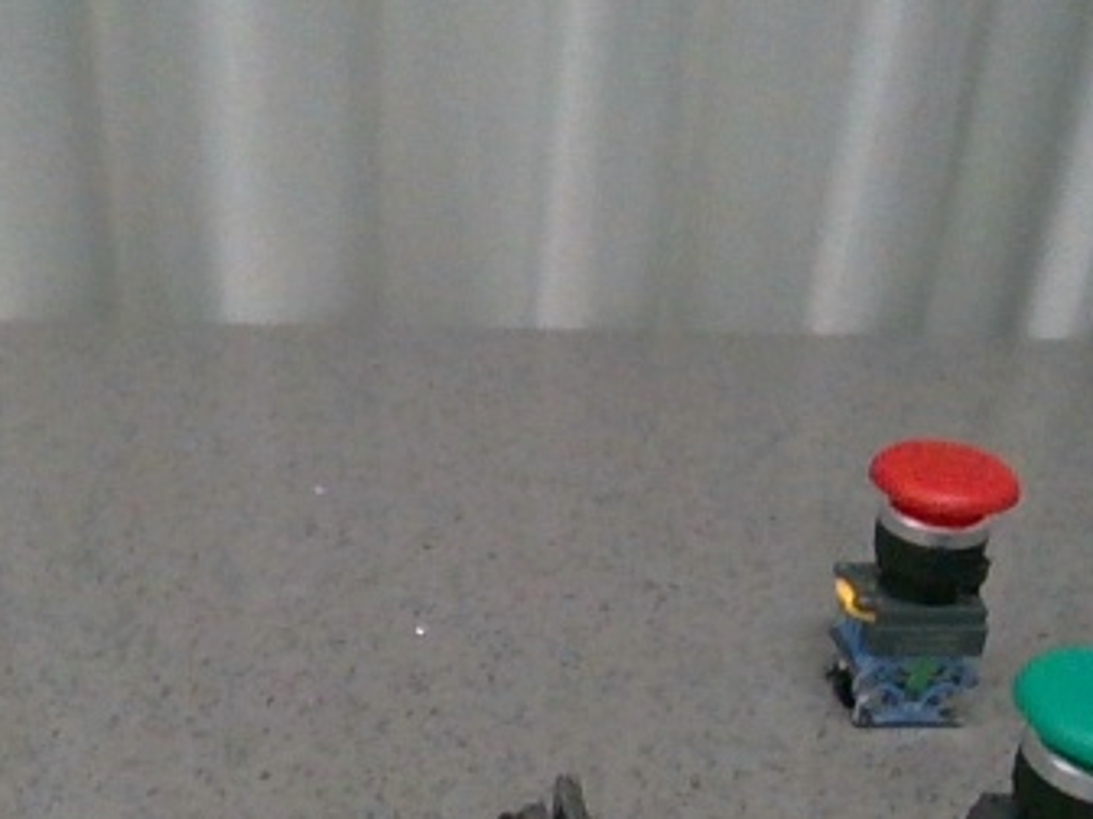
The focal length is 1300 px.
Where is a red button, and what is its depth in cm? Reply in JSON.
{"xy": [944, 482], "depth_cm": 34.2}
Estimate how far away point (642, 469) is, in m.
0.521
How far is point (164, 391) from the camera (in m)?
0.596
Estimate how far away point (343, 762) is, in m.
0.357
